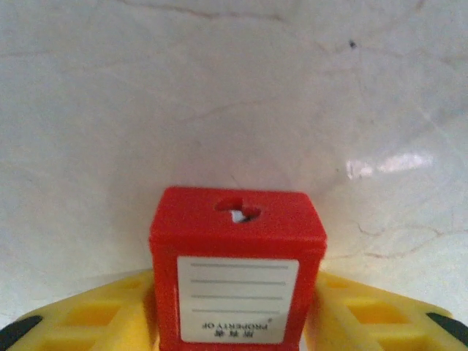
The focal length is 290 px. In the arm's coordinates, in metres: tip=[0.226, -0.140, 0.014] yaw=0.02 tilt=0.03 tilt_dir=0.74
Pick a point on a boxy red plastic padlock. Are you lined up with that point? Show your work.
Boxy red plastic padlock: at (238, 270)
Where the gripper would land: (232, 285)
Offset right in the picture ≈ 0.000 m
Offset up in the picture ≈ 0.025 m
Picture right, in the arm's axes = (cos(yaw), sin(yaw)) = (cos(0.02), sin(0.02)) = (1.000, 0.020)
Picture up, in the arm's axes = (-sin(yaw), cos(yaw)) = (-0.020, 1.000)
Move = offset right × picture right + offset up × picture up = 0.000 × (1.000, 0.020) + 0.025 × (-0.020, 1.000) = (-0.001, 0.025) m
Goal = tip + move = (0.226, -0.140) + (-0.001, 0.025) = (0.225, -0.115) m
Distance to move = √((-0.001)² + 0.025²) = 0.025 m
Lined up (within 0.02 m)? 0.025 ≥ 0.02, so no
